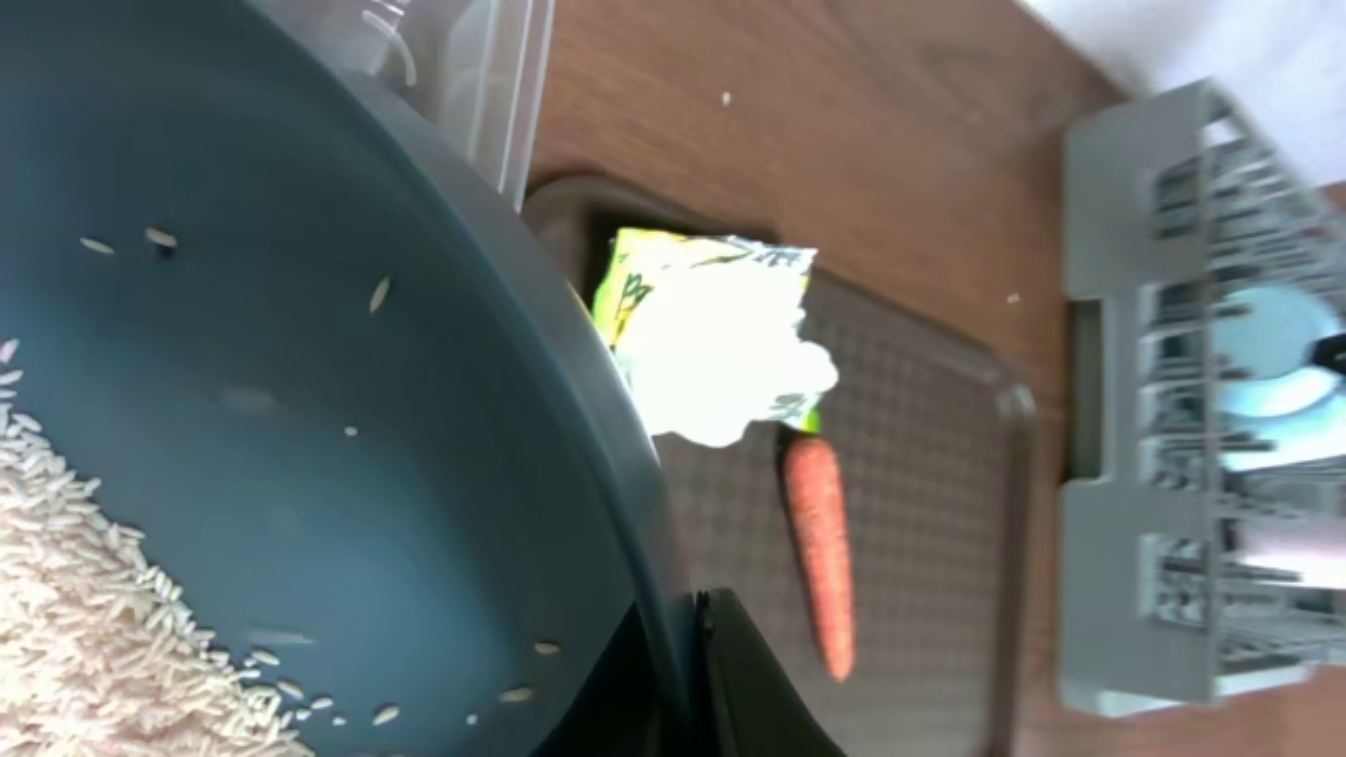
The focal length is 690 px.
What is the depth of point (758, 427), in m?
0.363
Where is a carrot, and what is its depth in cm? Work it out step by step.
Position in the image: (814, 495)
Endpoints: (806, 439), (843, 678)
Size in pixels = sqrt((843 - 806)^2 + (678 - 439)^2) = 242 px
True size: about 13.4 cm
Depth = focal length * true size / size in pixels = 690 * 13.4 / 242 = 38.2 cm
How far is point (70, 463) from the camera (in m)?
0.151
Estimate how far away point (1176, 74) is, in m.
0.641
